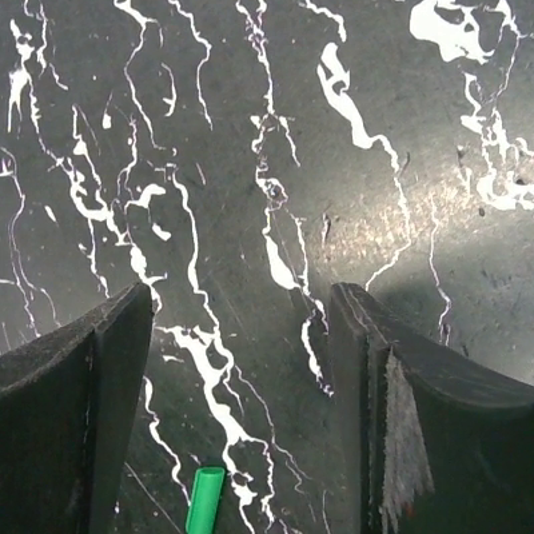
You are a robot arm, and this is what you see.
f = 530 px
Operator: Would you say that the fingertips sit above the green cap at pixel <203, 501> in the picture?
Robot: yes
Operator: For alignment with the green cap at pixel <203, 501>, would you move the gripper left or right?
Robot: left
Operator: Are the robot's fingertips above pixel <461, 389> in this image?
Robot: yes
